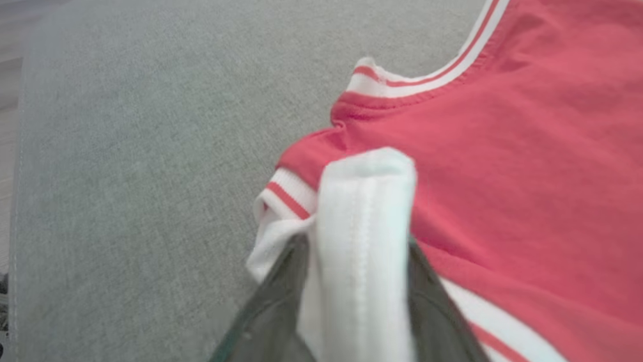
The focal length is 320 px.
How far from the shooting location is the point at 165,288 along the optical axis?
12.8 centimetres

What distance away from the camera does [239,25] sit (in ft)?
0.882

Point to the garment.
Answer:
(576, 153)

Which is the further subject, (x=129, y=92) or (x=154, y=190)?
(x=129, y=92)

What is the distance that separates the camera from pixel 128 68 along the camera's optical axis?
0.772 ft

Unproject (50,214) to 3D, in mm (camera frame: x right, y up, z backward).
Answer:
(-134, -17, -162)

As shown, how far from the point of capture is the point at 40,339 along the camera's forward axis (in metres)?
0.122

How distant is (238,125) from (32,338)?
0.430 ft

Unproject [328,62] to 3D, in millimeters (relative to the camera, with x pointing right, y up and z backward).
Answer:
(5, 78, -220)

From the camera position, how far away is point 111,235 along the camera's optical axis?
0.149m

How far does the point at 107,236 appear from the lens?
0.149 meters

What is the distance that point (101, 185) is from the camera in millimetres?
170

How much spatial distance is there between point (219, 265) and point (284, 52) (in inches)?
6.35

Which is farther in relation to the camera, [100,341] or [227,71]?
[227,71]

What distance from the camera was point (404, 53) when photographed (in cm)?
22.6

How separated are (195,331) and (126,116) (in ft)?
0.478

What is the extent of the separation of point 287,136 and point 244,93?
49 millimetres

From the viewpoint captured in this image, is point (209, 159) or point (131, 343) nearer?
point (131, 343)
